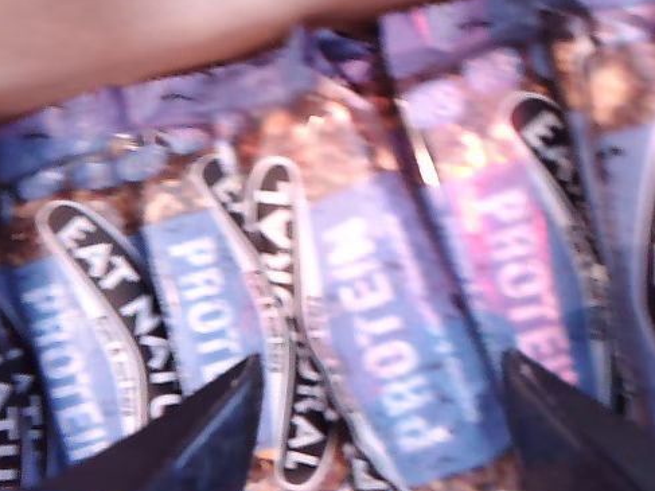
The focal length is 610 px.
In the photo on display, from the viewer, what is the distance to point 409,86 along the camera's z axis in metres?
0.139

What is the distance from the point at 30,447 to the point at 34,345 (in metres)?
0.027

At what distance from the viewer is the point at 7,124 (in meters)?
0.169

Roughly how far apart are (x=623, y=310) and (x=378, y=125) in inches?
2.67

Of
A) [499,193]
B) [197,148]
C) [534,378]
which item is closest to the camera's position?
[534,378]

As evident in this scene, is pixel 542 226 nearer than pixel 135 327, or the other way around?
pixel 542 226

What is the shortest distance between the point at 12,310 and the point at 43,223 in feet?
0.080

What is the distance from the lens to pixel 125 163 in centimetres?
16.7

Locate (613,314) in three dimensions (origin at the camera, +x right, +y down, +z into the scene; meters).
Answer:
(0.062, 0.015, 0.128)

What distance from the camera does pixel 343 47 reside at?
14.8 centimetres

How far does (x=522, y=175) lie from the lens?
0.430ft

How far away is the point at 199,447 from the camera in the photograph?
3.84 inches

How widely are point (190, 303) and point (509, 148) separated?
0.093m

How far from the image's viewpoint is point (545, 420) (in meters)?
0.105

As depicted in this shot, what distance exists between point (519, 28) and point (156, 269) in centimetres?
11.0

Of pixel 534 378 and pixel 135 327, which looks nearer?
pixel 534 378

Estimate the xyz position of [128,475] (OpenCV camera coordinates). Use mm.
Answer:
(-27, 31, 85)

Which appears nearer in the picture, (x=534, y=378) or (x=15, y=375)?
(x=534, y=378)

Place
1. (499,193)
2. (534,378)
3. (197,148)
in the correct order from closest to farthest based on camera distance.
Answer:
(534,378) → (499,193) → (197,148)

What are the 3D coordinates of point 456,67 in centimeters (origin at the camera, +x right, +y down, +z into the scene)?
(2.9, -4.0, 13.5)

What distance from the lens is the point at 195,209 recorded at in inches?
6.50

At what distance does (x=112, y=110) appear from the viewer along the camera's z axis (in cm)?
16.4

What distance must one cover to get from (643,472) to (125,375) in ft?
0.439
